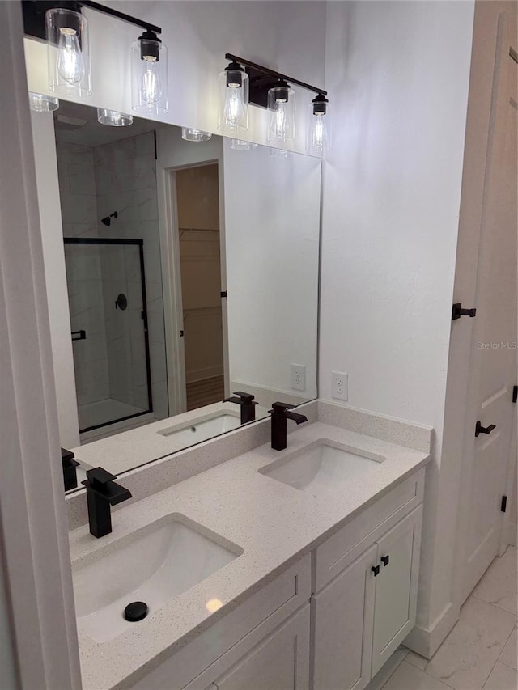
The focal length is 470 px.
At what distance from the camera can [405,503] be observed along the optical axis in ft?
5.55

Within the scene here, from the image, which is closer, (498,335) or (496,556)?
(498,335)

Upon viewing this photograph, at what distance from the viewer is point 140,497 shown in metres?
1.41

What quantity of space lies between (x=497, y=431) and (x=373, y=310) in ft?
3.15

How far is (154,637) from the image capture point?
3.05ft

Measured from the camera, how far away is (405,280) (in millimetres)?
1746

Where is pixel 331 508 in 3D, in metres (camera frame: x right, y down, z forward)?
(0.21, 0.48, 1.39)

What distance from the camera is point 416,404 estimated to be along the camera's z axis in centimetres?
179

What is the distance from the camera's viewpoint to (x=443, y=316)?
1.67 meters

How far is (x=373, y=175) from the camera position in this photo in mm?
1781

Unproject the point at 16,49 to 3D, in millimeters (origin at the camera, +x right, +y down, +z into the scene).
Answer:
(-226, -276, 443)

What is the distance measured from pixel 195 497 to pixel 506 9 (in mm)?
1944

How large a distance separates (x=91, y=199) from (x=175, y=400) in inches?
26.6

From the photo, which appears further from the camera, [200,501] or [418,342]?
[418,342]

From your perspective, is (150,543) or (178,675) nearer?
(178,675)

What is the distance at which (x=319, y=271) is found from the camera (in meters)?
2.00

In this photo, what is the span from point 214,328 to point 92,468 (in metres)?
0.64

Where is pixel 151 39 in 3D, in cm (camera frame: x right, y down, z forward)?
(-29, -82, 127)

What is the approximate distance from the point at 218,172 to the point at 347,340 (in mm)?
834

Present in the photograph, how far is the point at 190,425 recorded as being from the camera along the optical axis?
1.61m

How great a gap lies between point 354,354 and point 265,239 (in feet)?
1.95

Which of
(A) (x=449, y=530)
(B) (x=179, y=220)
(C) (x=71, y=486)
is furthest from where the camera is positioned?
(A) (x=449, y=530)

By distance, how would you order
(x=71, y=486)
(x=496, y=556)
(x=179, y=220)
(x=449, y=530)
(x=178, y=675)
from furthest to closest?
1. (x=496, y=556)
2. (x=449, y=530)
3. (x=179, y=220)
4. (x=71, y=486)
5. (x=178, y=675)
